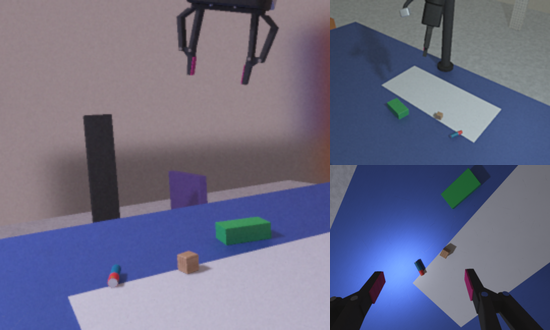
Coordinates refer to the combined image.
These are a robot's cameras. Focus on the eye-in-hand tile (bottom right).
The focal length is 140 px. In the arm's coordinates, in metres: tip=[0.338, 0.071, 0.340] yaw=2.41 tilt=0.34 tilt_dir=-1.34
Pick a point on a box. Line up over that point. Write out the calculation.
Box: pixel (461, 188)
Spot straight below the gripper: (459, 232)
Error right in the picture ≈ 0.005 m
Error up in the picture ≈ 0.114 m
Picture right, in the arm's axes = (cos(yaw), sin(yaw)) = (cos(2.41), sin(2.41)) = (-0.744, 0.668)
Picture up, in the arm's axes = (-sin(yaw), cos(yaw)) = (-0.668, -0.744)
Move = error right · picture right + error up · picture up = 0.005 · (-0.744, 0.668) + 0.114 · (-0.668, -0.744) = (-0.080, -0.081) m
Target = tip + move = (0.338, 0.071) + (-0.080, -0.081) = (0.258, -0.010) m
Distance to move = √((-0.080)² + (-0.081)²) = 0.114 m
Lined up before moving (within 0.02 m)? 0.114 ≥ 0.02, so no
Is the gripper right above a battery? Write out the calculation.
Battery: pixel (419, 268)
Spot straight below the gripper: (459, 232)
Error right in the picture ≈ -0.128 m
Error up in the picture ≈ -0.118 m
Picture right, in the arm's axes = (cos(yaw), sin(yaw)) = (cos(2.41), sin(2.41)) = (-0.744, 0.668)
Picture up, in the arm's axes = (-sin(yaw), cos(yaw)) = (-0.668, -0.744)
Move = error right · picture right + error up · picture up = -0.128 · (-0.744, 0.668) + (-0.118) · (-0.668, -0.744) = (0.174, 0.002) m
Target = tip + move = (0.338, 0.071) + (0.174, 0.002) = (0.512, 0.073) m
Distance to move = √(0.174² + 0.002²) = 0.174 m
Lined up (within 0.02 m)? 0.174 ≥ 0.02, so no
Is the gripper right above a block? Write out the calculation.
Block: pixel (445, 252)
Spot straight below the gripper: (459, 232)
Error right in the picture ≈ -0.038 m
Error up in the picture ≈ -0.055 m
Picture right, in the arm's axes = (cos(yaw), sin(yaw)) = (cos(2.41), sin(2.41)) = (-0.744, 0.668)
Picture up, in the arm's axes = (-sin(yaw), cos(yaw)) = (-0.668, -0.744)
Move = error right · picture right + error up · picture up = -0.038 · (-0.744, 0.668) + (-0.055) · (-0.668, -0.744) = (0.065, 0.016) m
Target = tip + move = (0.338, 0.071) + (0.065, 0.016) = (0.403, 0.087) m
Distance to move = √(0.065² + 0.016²) = 0.067 m
Lined up (within 0.02 m)? 0.067 ≥ 0.02, so no
